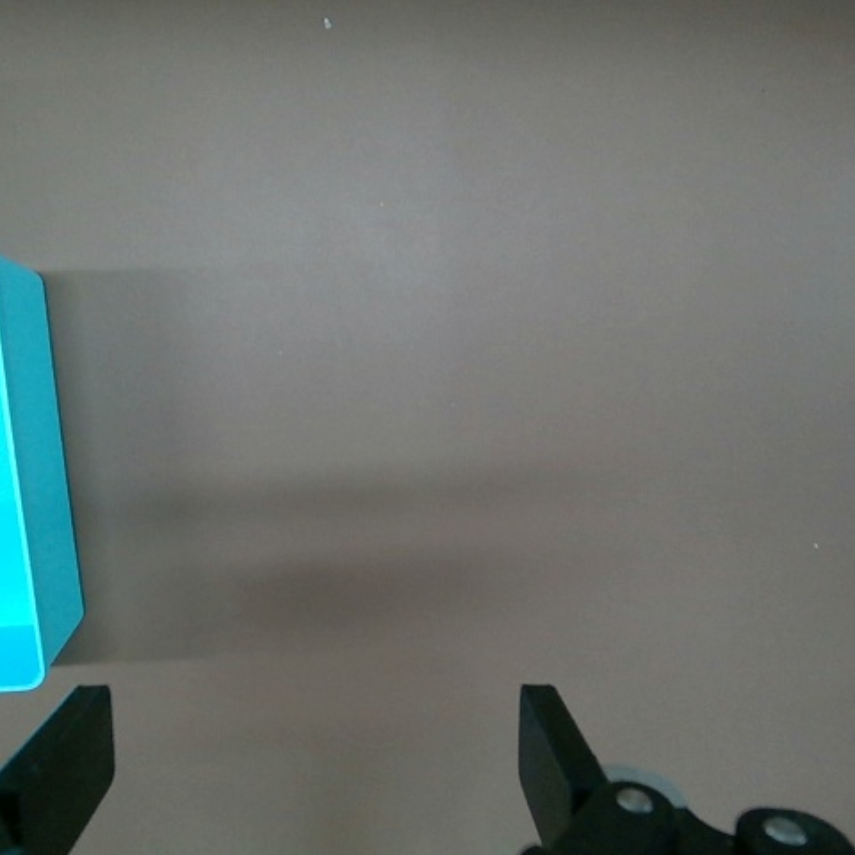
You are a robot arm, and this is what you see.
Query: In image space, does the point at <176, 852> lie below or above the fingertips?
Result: below
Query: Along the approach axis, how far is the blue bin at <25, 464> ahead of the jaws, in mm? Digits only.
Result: 325
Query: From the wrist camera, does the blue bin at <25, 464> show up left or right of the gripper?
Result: left
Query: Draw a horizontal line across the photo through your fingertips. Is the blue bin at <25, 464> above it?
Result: yes
